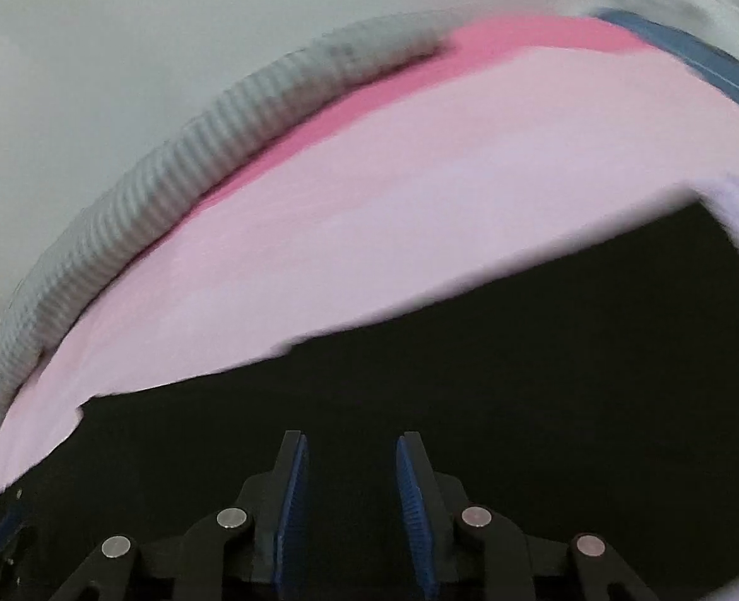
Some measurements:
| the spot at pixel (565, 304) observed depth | 178 mm |
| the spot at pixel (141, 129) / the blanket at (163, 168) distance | 150 mm |
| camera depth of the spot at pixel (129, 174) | 421 mm |
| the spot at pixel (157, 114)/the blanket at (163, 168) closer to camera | The blanket at (163, 168) |
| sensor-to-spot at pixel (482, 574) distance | 58 mm |
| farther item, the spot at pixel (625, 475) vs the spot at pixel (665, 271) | The spot at pixel (665, 271) |
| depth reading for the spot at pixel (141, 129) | 456 mm |
